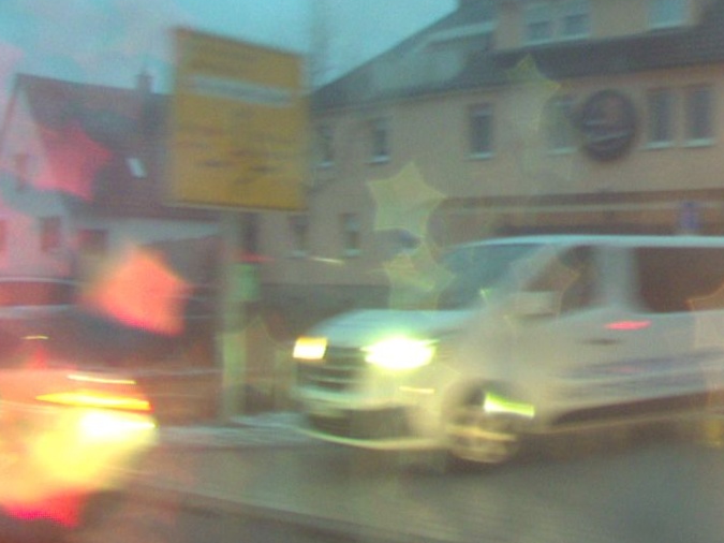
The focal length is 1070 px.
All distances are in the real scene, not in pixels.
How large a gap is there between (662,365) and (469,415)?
6.85 ft

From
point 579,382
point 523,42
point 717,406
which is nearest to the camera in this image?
point 579,382

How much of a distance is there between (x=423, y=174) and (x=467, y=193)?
1.71 metres

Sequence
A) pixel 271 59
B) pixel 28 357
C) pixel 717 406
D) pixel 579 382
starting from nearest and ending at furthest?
pixel 28 357 → pixel 579 382 → pixel 717 406 → pixel 271 59

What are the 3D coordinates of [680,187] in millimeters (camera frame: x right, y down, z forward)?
(6339, -1618, 20675)

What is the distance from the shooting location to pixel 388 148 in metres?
33.4

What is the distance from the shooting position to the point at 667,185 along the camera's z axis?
68.8 feet

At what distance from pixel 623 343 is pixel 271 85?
4930mm

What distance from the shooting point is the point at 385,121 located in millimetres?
30909

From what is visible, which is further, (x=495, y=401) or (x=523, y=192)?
(x=523, y=192)

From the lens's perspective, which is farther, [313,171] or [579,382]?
[313,171]

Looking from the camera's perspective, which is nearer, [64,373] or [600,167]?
[64,373]

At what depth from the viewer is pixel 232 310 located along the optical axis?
50.1ft

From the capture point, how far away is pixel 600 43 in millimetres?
26664

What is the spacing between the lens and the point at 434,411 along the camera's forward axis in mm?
8258

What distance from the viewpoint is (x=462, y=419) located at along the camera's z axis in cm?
838

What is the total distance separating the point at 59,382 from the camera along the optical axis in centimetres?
527

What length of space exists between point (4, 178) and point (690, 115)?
29009 mm

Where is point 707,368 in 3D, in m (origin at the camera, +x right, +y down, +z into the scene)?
(3.21, 0.88, 9.65)

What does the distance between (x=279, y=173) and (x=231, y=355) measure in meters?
3.05

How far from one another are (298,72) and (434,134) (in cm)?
1740

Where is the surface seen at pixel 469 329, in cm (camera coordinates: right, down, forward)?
(86, 45, 843)

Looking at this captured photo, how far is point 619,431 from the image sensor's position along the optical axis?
31.7 feet
